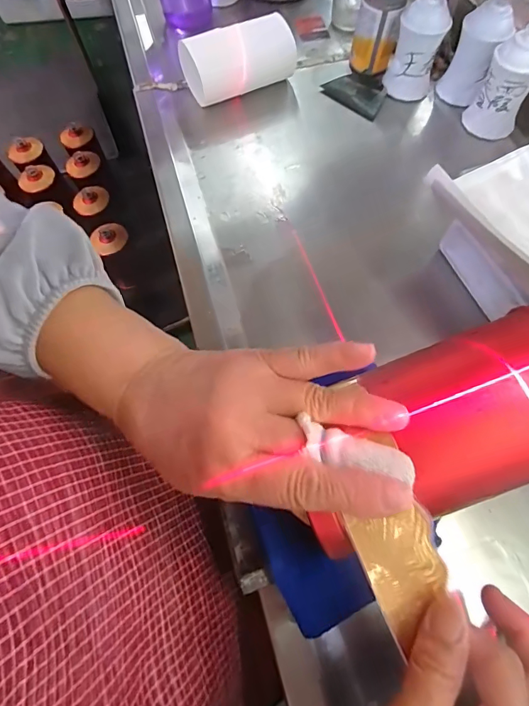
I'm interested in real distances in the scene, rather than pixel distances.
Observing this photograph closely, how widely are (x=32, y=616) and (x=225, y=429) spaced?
103mm

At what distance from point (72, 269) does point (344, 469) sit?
0.194m

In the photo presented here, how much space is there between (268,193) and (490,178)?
8.46 inches

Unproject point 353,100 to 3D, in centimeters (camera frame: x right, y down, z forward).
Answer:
(11.2, -31.9, 47.6)

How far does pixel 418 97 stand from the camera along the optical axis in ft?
1.576

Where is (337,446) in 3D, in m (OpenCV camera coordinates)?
(0.035, 0.041, 0.199)

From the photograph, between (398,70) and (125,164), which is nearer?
(398,70)

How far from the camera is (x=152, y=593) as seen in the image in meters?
0.264

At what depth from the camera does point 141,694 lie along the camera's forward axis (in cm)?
24.2

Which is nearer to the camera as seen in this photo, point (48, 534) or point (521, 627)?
point (48, 534)

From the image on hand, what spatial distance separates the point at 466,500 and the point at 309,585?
0.103 metres

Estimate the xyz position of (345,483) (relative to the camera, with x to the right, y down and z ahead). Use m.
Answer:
(0.035, 0.054, 0.186)

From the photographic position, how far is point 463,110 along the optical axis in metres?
0.482

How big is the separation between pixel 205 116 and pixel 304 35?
21.6 centimetres

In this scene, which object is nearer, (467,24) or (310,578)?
(310,578)

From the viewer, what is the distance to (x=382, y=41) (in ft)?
1.507

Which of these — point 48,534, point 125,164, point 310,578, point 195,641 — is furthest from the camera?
point 125,164

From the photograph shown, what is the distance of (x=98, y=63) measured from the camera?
1552mm

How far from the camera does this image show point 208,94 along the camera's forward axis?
45.2cm

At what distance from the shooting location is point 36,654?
0.178m

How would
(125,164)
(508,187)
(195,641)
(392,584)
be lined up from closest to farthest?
(392,584) < (195,641) < (508,187) < (125,164)

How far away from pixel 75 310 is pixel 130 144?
4.809 ft

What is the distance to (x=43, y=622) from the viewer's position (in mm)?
186
